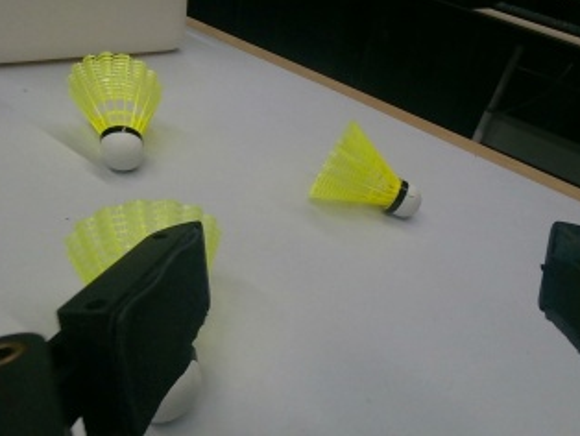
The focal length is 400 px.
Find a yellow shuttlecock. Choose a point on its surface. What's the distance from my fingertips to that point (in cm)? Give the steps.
Where the fingertips would meet: pixel (372, 237), depth ≈ 11.2 cm
Yellow shuttlecock: pixel (115, 84), depth ≈ 28.2 cm
Ahead = object depth - fingertip depth = 28.2 - 11.2 = 17.0 cm
Right of the fingertips ≈ -16.8 cm
Down from the fingertips ≈ -9.8 cm
Total distance = √(ahead² + right² + down²) = √(17.0² + (-16.8)² + (-9.8)²) = 25.8 cm
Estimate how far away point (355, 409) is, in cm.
17.9
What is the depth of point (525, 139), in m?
1.659
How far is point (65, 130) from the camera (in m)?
0.301
